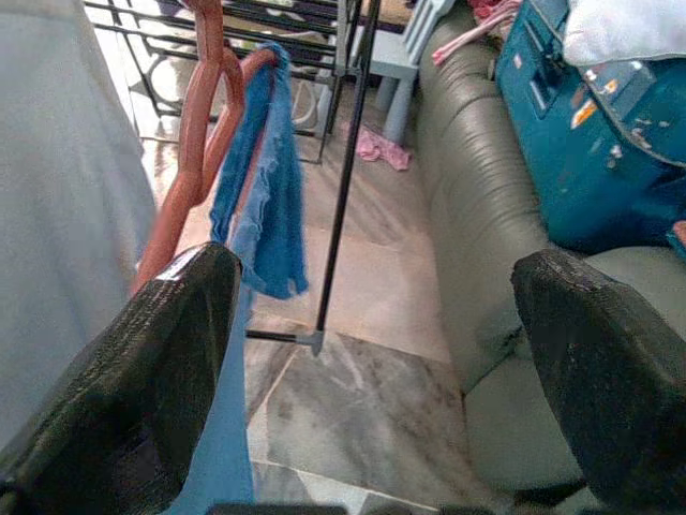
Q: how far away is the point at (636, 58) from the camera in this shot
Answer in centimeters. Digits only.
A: 46.8
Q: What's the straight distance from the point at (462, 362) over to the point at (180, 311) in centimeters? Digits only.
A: 86.0
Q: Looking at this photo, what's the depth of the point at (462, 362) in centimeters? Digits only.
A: 86.2
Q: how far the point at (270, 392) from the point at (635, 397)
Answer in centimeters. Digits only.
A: 87.2
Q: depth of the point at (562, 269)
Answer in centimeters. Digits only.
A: 8.5
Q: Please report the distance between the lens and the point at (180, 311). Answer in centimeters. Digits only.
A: 6.9
